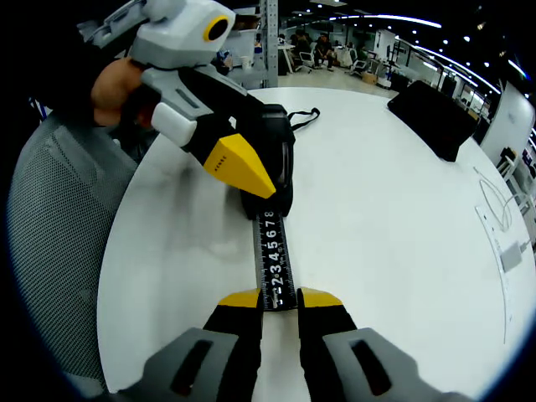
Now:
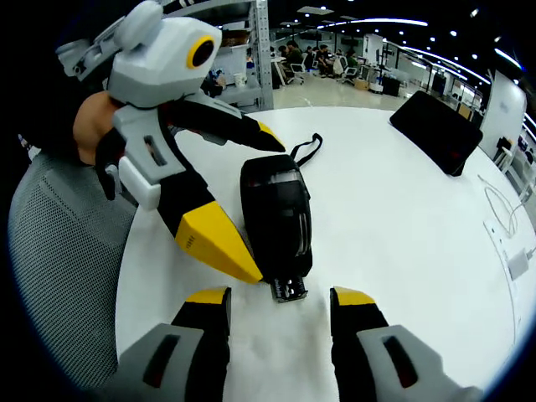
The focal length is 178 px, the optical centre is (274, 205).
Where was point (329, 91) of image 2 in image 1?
[336, 82]
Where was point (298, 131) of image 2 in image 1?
[298, 106]
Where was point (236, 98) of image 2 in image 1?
[242, 79]
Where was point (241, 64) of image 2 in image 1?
[249, 47]
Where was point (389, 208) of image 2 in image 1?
[378, 173]
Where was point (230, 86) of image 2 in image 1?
[237, 68]
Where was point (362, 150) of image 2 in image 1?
[356, 125]
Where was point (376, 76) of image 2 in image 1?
[385, 72]
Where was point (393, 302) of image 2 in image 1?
[379, 256]
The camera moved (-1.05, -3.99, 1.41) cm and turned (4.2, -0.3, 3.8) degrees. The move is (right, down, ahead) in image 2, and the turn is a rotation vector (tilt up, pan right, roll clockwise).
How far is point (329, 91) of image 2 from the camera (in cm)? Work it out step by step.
Same point in image 1: (336, 82)
Lens distortion: too large to triangulate
Depth by eye: about 313.9 cm
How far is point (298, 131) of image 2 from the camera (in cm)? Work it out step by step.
Same point in image 1: (298, 106)
Lens distortion: too large to triangulate
Depth by eye: about 32.3 cm
